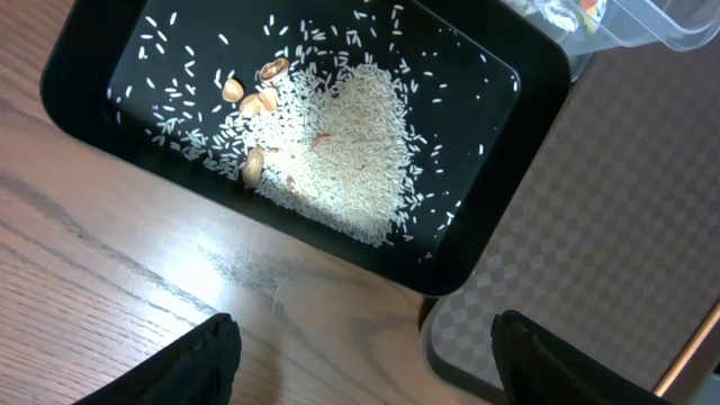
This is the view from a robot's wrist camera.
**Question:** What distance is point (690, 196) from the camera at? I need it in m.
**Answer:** About 0.329 m

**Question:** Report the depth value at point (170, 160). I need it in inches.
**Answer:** About 9.1 in

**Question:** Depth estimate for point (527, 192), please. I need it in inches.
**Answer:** About 11.6 in

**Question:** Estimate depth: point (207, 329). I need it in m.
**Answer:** About 0.082 m

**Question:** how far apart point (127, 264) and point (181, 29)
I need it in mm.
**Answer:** About 157 mm

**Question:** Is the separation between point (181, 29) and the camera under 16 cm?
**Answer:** No

